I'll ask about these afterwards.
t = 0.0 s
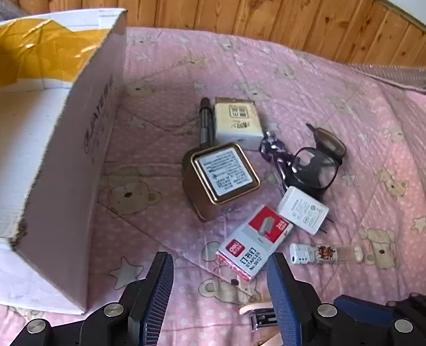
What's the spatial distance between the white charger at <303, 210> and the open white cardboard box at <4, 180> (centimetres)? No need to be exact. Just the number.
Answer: 31
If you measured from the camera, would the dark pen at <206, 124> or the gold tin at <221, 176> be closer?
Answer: gold tin
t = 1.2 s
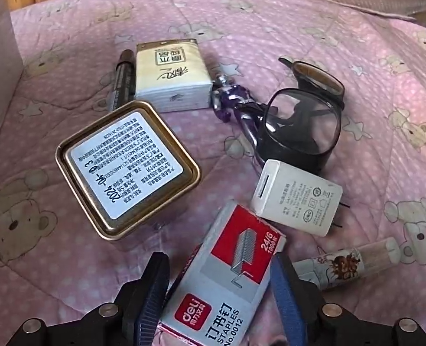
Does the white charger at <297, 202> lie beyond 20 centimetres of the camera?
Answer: no
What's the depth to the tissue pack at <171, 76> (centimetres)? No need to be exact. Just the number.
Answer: 18
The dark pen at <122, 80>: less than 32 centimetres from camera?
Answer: yes
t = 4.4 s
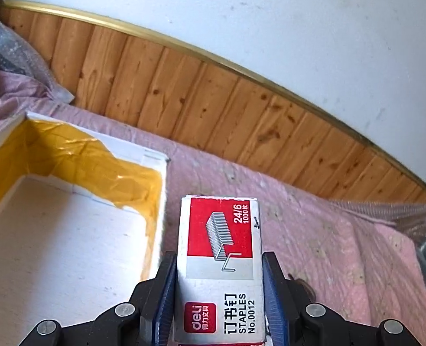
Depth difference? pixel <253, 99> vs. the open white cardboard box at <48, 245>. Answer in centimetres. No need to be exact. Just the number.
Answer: 32
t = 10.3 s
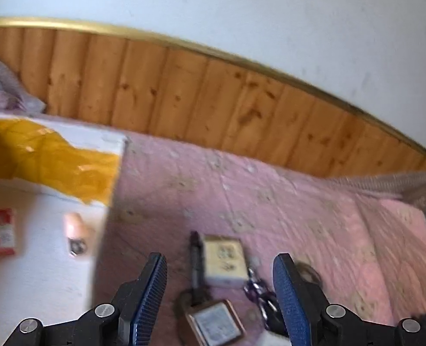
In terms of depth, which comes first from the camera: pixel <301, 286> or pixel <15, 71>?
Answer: pixel <301, 286>
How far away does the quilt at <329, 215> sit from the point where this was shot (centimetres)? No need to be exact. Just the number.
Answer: 57
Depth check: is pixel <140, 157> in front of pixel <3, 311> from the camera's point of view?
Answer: no
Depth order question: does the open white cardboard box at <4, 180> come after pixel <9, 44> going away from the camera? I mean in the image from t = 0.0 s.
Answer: no
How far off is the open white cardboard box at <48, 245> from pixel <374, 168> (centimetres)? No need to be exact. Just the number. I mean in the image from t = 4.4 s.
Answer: 84
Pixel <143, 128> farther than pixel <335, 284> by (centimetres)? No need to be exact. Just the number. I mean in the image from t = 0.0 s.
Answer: 9
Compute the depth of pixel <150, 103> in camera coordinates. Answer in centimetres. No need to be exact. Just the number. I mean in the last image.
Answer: 59
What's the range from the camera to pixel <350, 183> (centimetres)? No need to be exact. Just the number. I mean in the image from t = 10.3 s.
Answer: 74
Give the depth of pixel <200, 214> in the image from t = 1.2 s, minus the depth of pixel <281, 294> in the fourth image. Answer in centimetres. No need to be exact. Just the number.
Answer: 5
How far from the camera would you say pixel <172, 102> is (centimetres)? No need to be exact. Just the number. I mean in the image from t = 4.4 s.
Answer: 62
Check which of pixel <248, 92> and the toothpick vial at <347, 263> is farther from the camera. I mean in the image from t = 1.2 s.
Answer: pixel <248, 92>
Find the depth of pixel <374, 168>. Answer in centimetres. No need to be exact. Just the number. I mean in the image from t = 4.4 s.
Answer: 72
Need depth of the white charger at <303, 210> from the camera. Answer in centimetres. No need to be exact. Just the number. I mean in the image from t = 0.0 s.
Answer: 24
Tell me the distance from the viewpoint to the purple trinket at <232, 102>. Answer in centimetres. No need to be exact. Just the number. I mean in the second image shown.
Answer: 19
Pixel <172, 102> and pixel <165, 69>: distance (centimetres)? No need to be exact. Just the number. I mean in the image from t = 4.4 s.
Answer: 8
